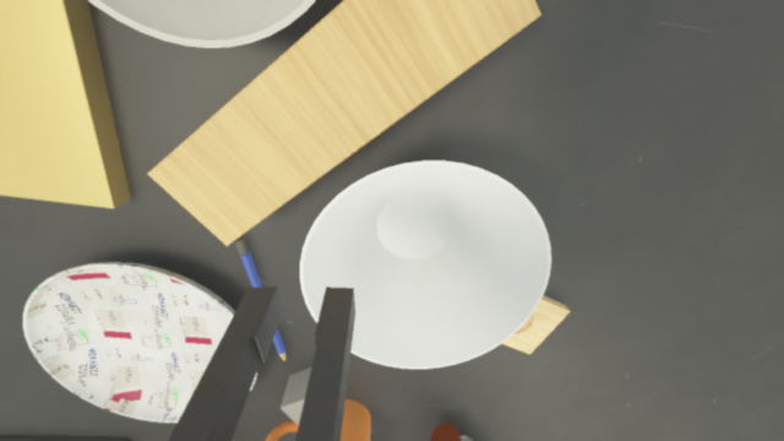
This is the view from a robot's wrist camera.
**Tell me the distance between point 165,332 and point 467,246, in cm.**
28 cm.

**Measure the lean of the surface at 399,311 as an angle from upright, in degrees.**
31°.

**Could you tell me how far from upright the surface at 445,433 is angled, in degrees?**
0°.

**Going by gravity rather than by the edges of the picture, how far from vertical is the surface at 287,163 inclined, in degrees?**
90°.

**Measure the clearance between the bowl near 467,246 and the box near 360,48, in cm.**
2 cm.

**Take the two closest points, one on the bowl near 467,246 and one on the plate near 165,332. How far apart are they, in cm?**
10 cm.

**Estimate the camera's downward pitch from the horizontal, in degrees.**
64°.

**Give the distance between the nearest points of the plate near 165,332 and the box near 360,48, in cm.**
7 cm.

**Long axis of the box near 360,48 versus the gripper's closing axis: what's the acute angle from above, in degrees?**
36°.

